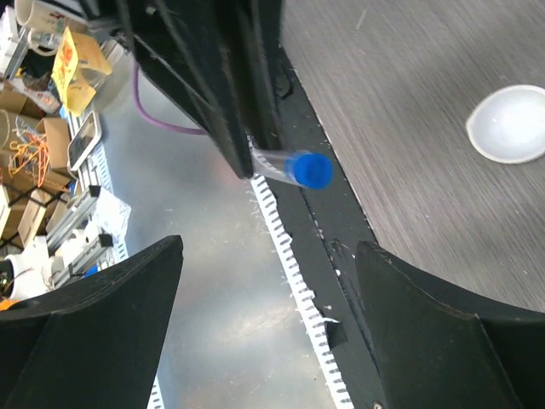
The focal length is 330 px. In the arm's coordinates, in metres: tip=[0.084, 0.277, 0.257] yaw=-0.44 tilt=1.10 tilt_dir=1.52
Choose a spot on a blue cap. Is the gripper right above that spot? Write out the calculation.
Blue cap: pixel (311, 169)
Where the gripper would land: (410, 241)
Gap right in the picture ~ 0.032 m (as if seen from straight overhead; perspective puts the point's pixel left of the landing spot)
Gap up in the picture ~ 0.027 m
Picture right, in the arm's axes = (cos(yaw), sin(yaw)) = (cos(-0.44), sin(-0.44)) = (0.905, -0.426)
Picture up, in the arm's axes = (-sin(yaw), cos(yaw)) = (0.426, 0.905)
Move = gap right * picture right + gap up * picture up = 0.032 * (0.905, -0.426) + 0.027 * (0.426, 0.905) = (0.040, 0.011) m
New position = tip + move = (0.084, 0.277) + (0.040, 0.011) = (0.124, 0.288) m
Length of the move = sqrt(0.040**2 + 0.011**2) = 0.041 m
Lined up (within 0.02 m)? 0.041 >= 0.02, so no
